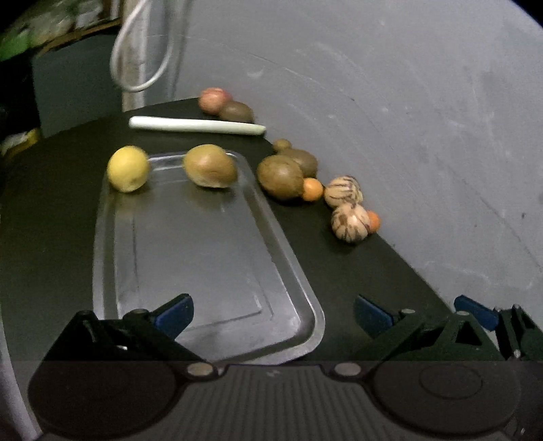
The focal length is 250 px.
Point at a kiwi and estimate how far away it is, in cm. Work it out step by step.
Pixel: (280, 175)
Opposite edges: (273, 155), (288, 199)
Span in pixels = √((288 - 273)² + (199 - 155)²) = 46 px
True span ≈ 6.2 cm
Distance from the camera = focal length · true span / span in pixels = 250 · 6.2 / 46 = 33.7 cm
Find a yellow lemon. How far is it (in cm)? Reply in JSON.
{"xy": [129, 166], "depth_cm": 26.2}
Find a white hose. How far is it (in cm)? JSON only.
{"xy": [115, 54], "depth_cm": 39.1}
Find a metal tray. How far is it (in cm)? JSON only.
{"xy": [170, 237], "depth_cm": 26.9}
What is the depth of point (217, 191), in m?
0.332
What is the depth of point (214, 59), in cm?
46.4
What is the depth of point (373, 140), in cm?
30.6
